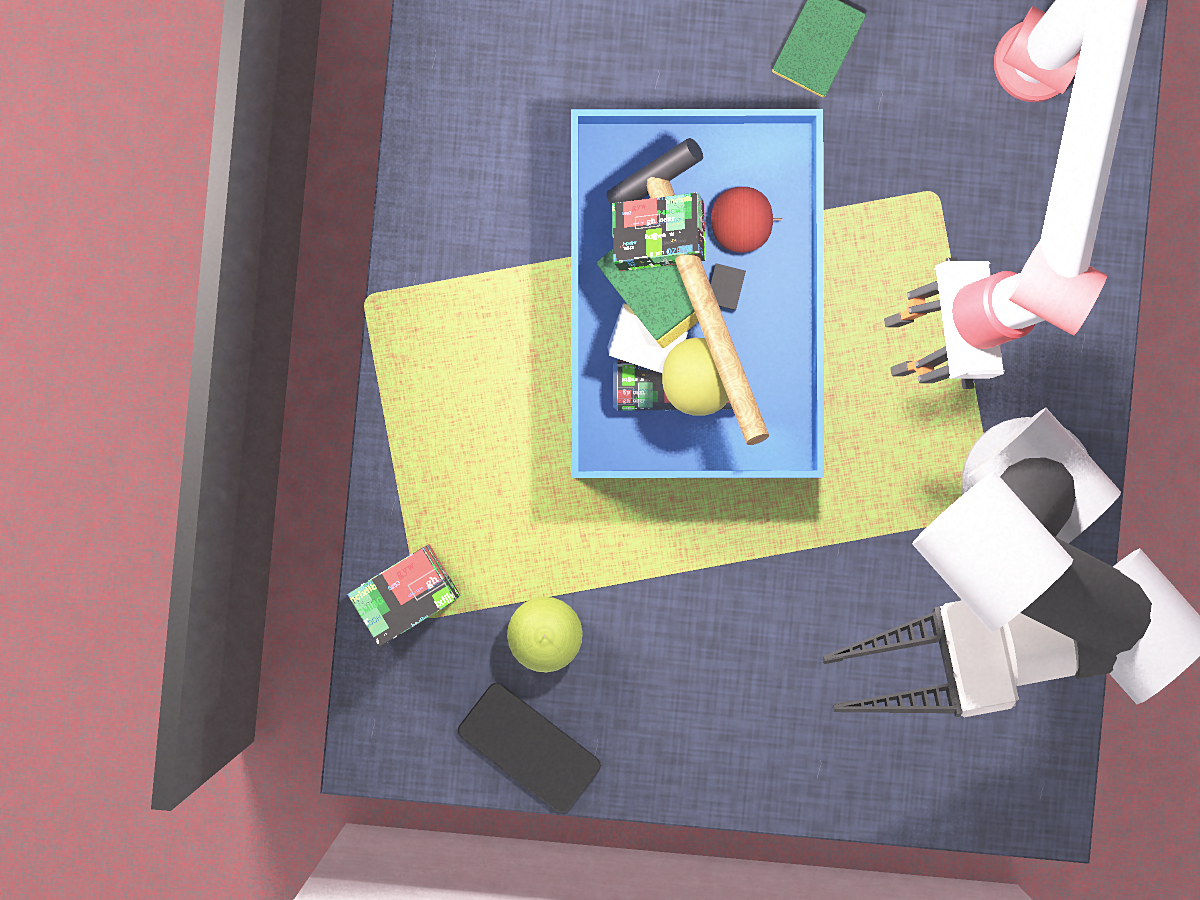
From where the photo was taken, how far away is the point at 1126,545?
578.3 cm

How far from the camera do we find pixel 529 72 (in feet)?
16.156

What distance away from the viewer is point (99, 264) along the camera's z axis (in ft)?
18.973

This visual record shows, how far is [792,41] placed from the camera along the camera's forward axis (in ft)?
16.063

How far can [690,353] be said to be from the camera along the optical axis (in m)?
4.769

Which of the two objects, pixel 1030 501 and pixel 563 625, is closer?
pixel 1030 501

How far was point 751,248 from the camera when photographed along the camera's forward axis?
487.3 cm

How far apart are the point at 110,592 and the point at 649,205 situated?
4.115 feet

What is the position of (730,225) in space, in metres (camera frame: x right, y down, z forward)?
(0.136, -0.234, 4.854)

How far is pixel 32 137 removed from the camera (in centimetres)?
578.3

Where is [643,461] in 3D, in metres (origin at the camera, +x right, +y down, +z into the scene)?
(0.046, 0.012, 4.920)

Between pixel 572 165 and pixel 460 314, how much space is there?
0.226 m

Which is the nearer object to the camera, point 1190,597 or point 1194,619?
point 1194,619

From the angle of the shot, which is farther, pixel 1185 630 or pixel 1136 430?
pixel 1136 430

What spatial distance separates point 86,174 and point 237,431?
2.697ft

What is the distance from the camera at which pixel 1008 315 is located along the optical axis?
4.407 meters

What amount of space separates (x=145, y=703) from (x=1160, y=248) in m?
1.381
